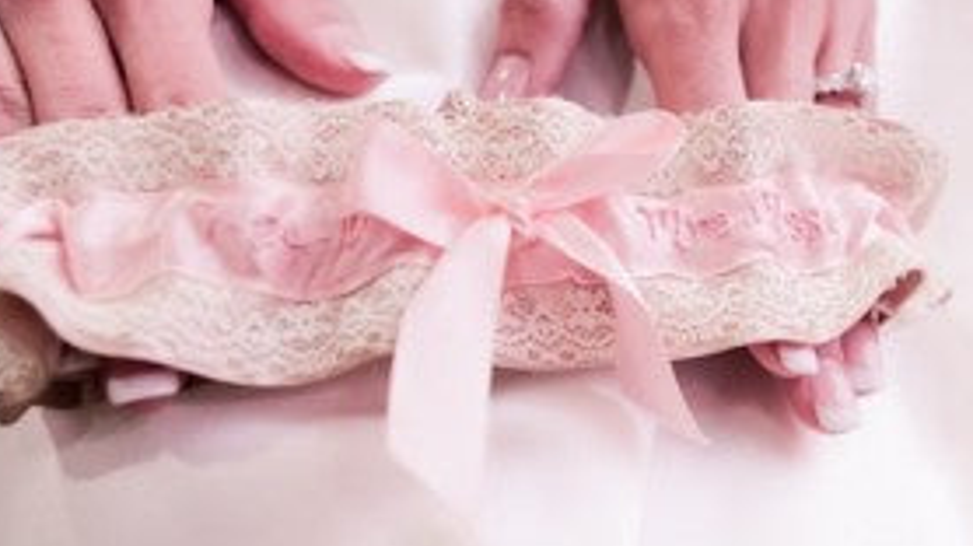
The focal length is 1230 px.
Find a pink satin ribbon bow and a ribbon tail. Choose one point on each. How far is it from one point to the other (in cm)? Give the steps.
Pink satin ribbon bow: pixel (481, 278), depth ≈ 24.6 cm
Ribbon tail: pixel (449, 365), depth ≈ 23.5 cm
Gap across the image ≈ 1.8 cm
Depth gap = 24.6 - 23.5 = 1.1 cm
Total distance = √(gap across the image² + depth gap²) = √(1.8² + 1.1²) = 2.1 cm
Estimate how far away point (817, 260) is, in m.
0.274
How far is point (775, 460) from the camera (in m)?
0.274
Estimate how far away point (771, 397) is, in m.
0.285
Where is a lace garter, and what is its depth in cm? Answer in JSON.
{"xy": [414, 250], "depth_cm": 25.6}
